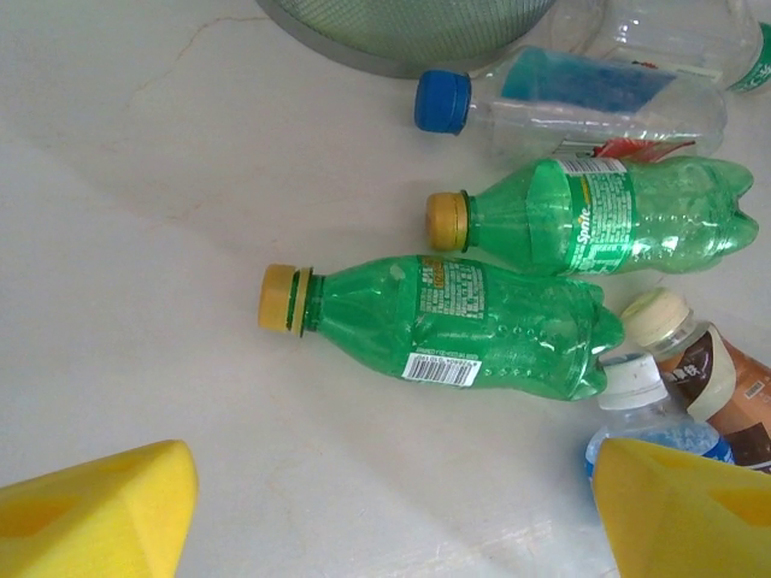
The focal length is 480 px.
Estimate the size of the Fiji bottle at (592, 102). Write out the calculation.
Physical span ~ 16.7 cm
Endpoints: (414, 109), (722, 98)
Span in the image = sqrt((722 - 414)**2 + (109 - 98)**2) = 308 px
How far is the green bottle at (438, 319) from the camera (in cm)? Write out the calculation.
Physical span ~ 15.8 cm
Endpoints: (260, 295), (617, 344)
Span in the image = sqrt((617 - 260)**2 + (344 - 295)**2) = 360 px
Depth = focal length * physical span / span in the image = 480 * 15.8 / 360 = 21.1 cm
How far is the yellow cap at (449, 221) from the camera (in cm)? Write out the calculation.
Physical span ~ 2.0 cm
Endpoints: (427, 221), (466, 221)
Span in the image = 466 - 427 = 39 px
Depth = focal length * physical span / span in the image = 480 * 2.0 / 39 = 24.6 cm
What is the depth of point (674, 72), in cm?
25.9
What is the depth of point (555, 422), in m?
0.256
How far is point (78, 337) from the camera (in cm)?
22.1
